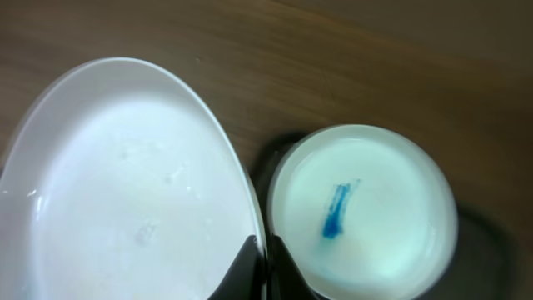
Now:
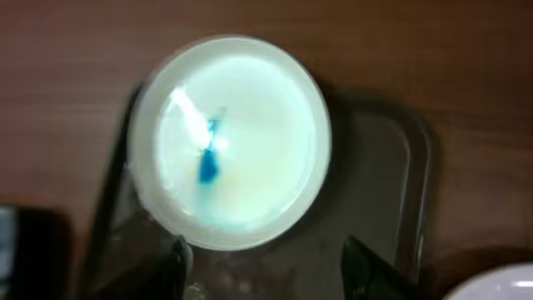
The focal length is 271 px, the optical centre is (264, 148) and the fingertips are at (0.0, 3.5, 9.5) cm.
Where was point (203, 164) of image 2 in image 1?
[329, 221]
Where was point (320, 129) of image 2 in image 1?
[439, 233]
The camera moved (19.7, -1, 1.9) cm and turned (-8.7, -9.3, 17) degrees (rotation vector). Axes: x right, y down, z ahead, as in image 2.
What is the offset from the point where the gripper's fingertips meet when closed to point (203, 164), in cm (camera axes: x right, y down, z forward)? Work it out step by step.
In image 1: (329, 221)
Lens distortion: small
Without the rotation = (329, 221) rotated by (8.7, 9.3, -17) degrees = (389, 152)
Disparity in x = 389 - 203 = 186 px
Pixels from centre = 389 - 264 = 125 px
Depth = (focal length * move right - pixels from centre * move ahead) / disparity = (271 * 19.7 - 125 * 1.9) / 186 = (5338.7 - 237.5) / 186 = 5101.2 / 186 = 27.4 cm
Right of the camera = (x - centre x) * depth / focal length = (203 - 264) * 27.4 / 271 = -6.2 cm
Down from the camera = (y - centre y) * depth / focal length = (164 - 148) * 27.4 / 271 = 1.6 cm
From the fingertips = (right, down, depth) - fingertips = (-6.2, 1.6, 27.4) - (0.0, 3.5, 9.5) = (-6.2, -1.9, 17.9) cm
Between the fingers? no
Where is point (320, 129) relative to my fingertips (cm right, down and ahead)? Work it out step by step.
In image 1: (439, 233)
Lens distortion: small
Without the rotation = (439, 233) rotated by (8.7, 9.3, -17) degrees = (518, 131)
Disparity in x = 518 - 320 = 198 px
Pixels from centre = 518 - 264 = 254 px
Depth = (focal length * move right - pixels from centre * move ahead) / disparity = (271 * 19.7 - 254 * 1.9) / 198 = (5338.7 - 482.6) / 198 = 4856.1 / 198 = 24.5 cm
Right of the camera = (x - centre x) * depth / focal length = (320 - 264) * 24.5 / 271 = 5.1 cm
Down from the camera = (y - centre y) * depth / focal length = (129 - 148) * 24.5 / 271 = -1.7 cm
From the fingertips = (right, down, depth) - fingertips = (5.1, -1.7, 24.5) - (0.0, 3.5, 9.5) = (5.1, -5.2, 15.0) cm
Between the fingers? no
